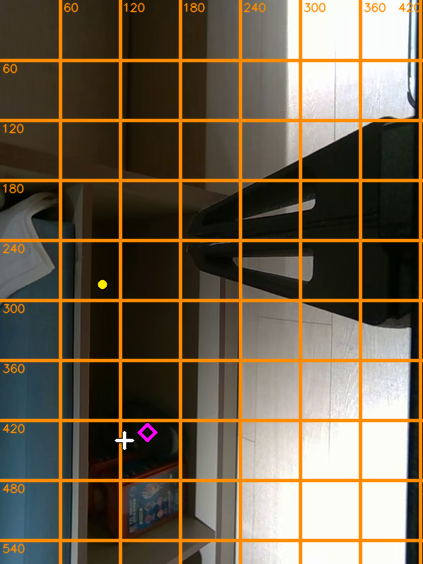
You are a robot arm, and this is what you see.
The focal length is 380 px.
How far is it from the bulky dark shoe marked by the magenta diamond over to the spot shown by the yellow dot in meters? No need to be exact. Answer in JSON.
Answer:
{"value_m": 0.50}
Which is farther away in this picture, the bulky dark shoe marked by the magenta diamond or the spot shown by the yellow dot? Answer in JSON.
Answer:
{"value": "spot shown by the yellow dot"}
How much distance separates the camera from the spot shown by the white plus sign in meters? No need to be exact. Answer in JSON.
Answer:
{"value_m": 1.06}
